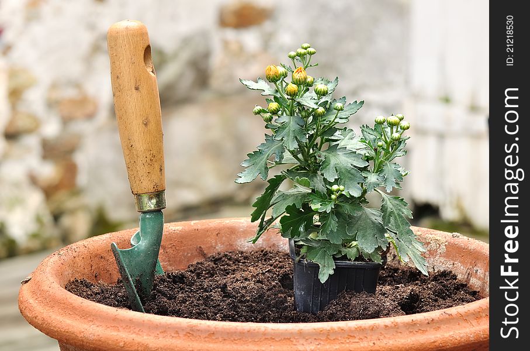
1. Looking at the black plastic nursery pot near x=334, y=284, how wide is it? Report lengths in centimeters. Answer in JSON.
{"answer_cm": 6.3}
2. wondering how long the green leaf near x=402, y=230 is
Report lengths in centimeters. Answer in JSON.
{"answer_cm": 6.9}
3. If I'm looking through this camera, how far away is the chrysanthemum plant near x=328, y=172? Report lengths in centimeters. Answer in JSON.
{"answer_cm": 69.2}
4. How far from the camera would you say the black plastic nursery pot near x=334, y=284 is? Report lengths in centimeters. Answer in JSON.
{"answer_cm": 73.4}
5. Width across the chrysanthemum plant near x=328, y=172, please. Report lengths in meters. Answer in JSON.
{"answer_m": 0.131}
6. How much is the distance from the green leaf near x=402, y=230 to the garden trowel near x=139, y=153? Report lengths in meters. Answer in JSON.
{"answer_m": 0.203}
